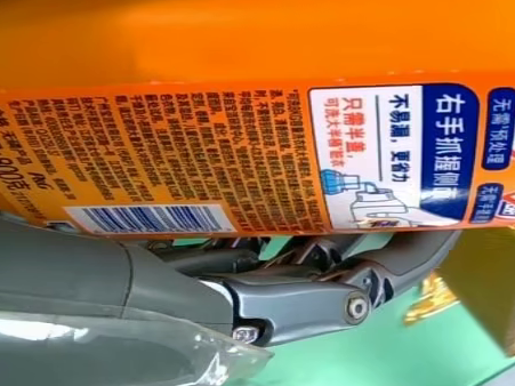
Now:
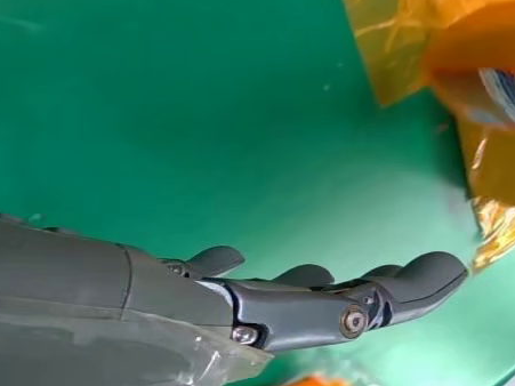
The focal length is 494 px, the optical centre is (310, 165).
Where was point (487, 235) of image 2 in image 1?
[424, 293]
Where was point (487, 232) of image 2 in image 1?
[425, 290]
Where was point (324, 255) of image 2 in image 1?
hidden
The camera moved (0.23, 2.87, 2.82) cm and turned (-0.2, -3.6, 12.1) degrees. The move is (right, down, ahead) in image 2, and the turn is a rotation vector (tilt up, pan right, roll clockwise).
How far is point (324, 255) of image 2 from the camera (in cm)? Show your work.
In image 1: hidden, so can't triangulate
Estimated depth ~ 31.1 cm
